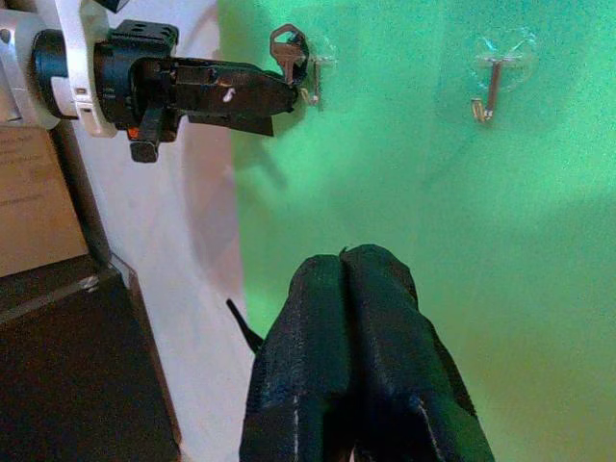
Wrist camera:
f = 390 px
Locate a key and estimate the distance from the camera (centimeters). If it isn't there, say 'N/A'.
Answer:
<286, 48>, 22cm
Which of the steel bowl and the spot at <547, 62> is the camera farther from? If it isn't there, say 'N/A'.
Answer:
N/A
